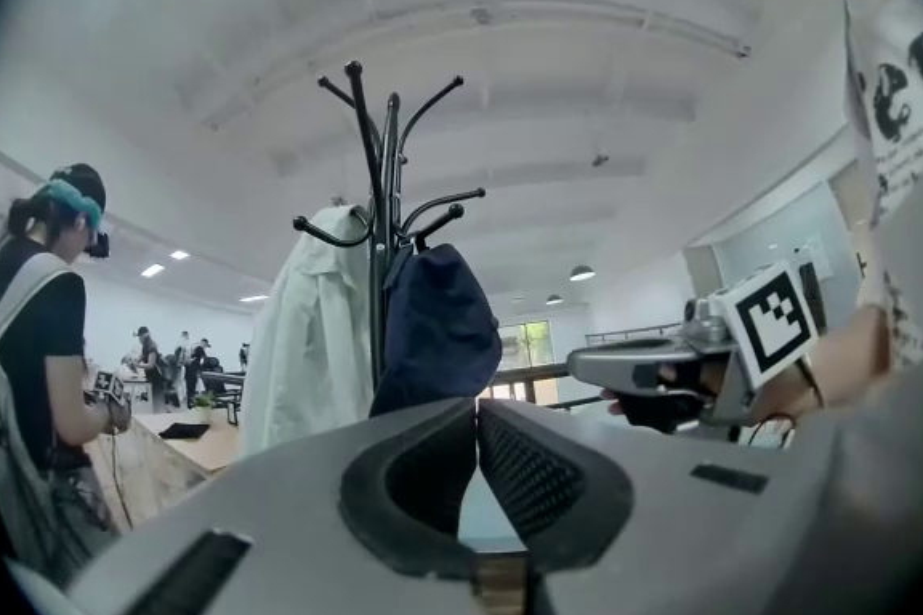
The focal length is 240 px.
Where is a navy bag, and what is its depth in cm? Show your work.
Position in the image: (433, 321)
Endpoints: (387, 326), (501, 343)
Span in the image = √((501 − 387)² + (343 − 326)²) = 115 px
Actual span ≈ 13.3 cm
Depth = focal length × actual span / span in the image = 240 × 13.3 / 115 = 27.8 cm
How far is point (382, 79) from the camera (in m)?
1.880
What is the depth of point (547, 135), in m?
2.842
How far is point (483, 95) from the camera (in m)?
2.243
